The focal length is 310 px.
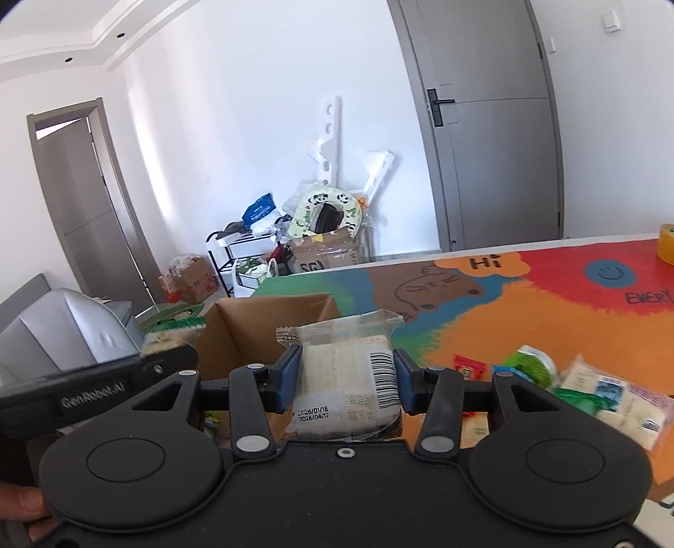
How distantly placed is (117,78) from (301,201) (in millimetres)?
2201

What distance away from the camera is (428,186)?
5.875 feet

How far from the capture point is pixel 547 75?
124.4 cm

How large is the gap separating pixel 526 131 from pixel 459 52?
594 mm

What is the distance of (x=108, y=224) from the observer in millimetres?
2136

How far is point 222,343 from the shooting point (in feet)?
1.14

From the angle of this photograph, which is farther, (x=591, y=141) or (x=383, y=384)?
(x=591, y=141)

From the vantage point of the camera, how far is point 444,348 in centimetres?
34.0

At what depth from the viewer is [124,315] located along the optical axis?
126.1 cm

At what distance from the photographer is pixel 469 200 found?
1.77 meters

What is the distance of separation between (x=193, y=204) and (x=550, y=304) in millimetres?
2472

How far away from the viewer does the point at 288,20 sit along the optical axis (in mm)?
1426

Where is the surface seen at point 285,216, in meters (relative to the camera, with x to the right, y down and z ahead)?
(-0.366, -0.366, 1.826)

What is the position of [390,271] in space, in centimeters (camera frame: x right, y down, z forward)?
(7.4, -1.1, 53.8)

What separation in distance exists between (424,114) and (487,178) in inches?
20.66

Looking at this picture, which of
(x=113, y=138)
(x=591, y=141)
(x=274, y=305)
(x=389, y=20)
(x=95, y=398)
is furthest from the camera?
(x=113, y=138)

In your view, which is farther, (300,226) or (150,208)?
(150,208)

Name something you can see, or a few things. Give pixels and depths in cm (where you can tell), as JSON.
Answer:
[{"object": "worktop", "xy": [506, 321], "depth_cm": 34.9}, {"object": "clear-wrapped white snack", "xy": [346, 380]}]
